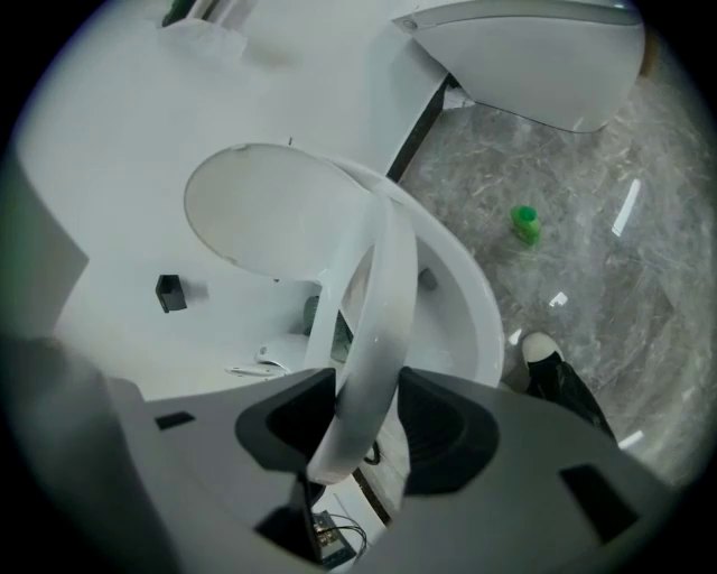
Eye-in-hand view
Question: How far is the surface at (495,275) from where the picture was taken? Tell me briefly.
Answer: It's roughly 19.6 in from the lens.

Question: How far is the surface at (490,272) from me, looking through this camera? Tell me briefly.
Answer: Approximately 20.1 in.

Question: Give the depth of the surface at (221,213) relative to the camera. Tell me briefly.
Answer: Estimated at 12.6 in.

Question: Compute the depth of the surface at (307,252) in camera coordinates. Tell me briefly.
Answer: Approximately 18.4 in.

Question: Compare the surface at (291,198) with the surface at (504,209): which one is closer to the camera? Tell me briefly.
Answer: It looks like the surface at (291,198) is nearer.

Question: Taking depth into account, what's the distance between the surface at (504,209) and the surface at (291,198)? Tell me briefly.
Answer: Roughly 26.4 in.

